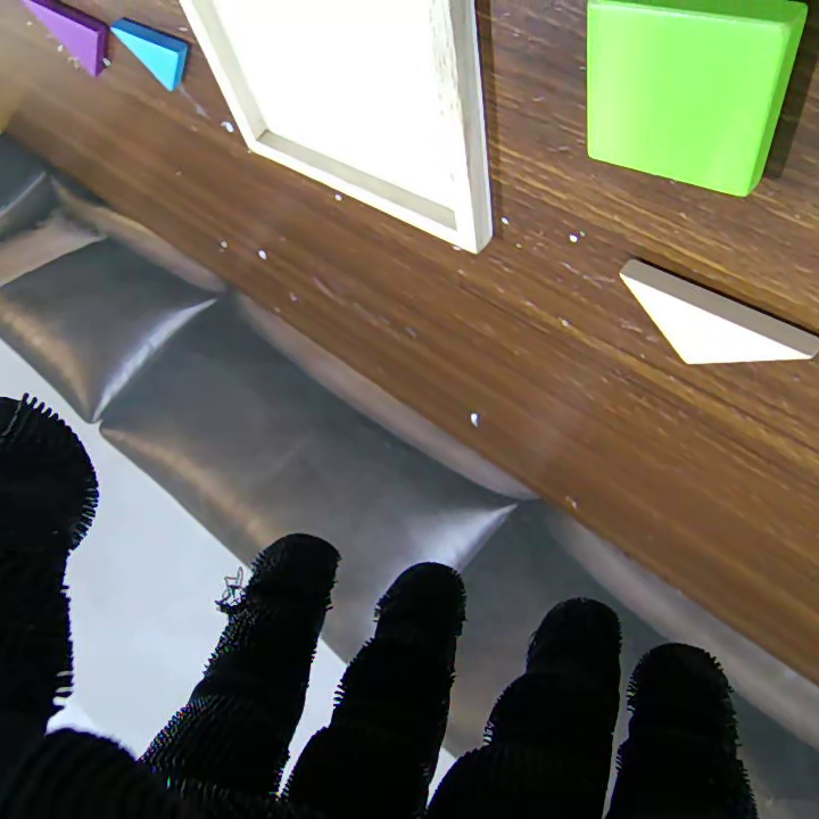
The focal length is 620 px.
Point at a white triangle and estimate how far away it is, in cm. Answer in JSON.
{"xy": [717, 331], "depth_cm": 21.9}
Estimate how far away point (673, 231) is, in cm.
20.7
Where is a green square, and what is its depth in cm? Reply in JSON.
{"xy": [692, 58], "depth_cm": 15.2}
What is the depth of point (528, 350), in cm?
34.1
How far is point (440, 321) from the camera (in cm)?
39.1
